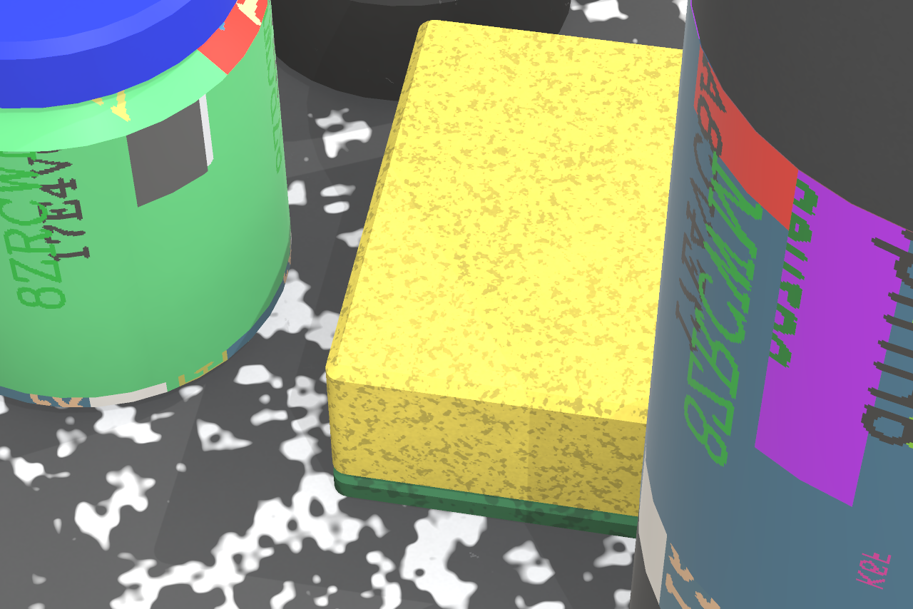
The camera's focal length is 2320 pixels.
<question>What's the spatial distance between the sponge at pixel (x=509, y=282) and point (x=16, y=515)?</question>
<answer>0.101 m</answer>
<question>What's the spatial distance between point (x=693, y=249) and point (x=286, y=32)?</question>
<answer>0.202 m</answer>
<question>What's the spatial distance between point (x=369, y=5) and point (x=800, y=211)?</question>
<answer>0.211 m</answer>
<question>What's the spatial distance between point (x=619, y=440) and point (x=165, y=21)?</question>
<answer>0.105 m</answer>
